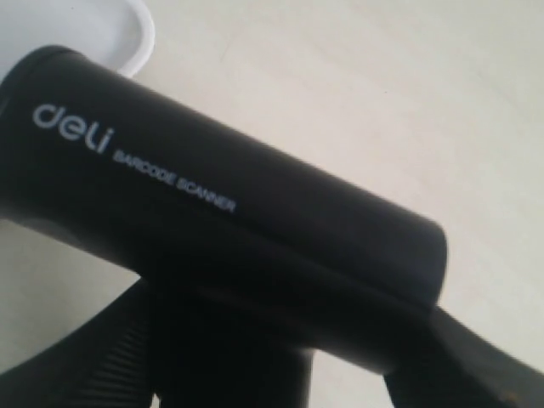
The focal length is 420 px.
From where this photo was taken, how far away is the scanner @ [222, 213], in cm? Roughly 8.9 cm.
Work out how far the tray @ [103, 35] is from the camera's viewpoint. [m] Roughly 0.221 m.
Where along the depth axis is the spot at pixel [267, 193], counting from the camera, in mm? Roughly 92 mm.
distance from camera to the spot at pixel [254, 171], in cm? Roughly 9.4 cm.
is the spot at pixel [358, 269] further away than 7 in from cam Nope.
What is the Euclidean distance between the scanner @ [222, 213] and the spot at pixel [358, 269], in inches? Roughly 1.3 in.
